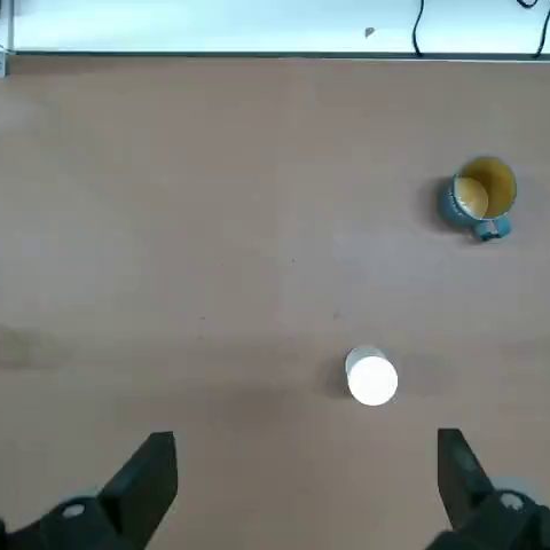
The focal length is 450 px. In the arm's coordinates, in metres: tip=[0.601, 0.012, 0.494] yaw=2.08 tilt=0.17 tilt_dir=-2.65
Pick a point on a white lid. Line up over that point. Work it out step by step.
White lid: at (372, 375)
Where the gripper would land: (329, 331)
Offset right in the image: about 0.053 m
Offset up in the image: about -0.043 m
Image right, in the arm's axes = (cos(yaw), sin(yaw)) = (cos(2.08), sin(2.08)) = (-0.487, 0.873)
Image up, in the arm's axes = (-sin(yaw), cos(yaw)) = (-0.873, -0.487)
Move = offset right * image right + offset up * image up = 0.053 * (-0.487, 0.873) + (-0.043) * (-0.873, -0.487) = (0.012, 0.067) m
Goal = tip + move = (0.601, 0.012) + (0.012, 0.067) = (0.613, 0.079) m
Distance to move = sqrt(0.012^2 + 0.067^2) = 0.068 m
Already lined up (within 0.02 m)? 0.068 >= 0.02, so no
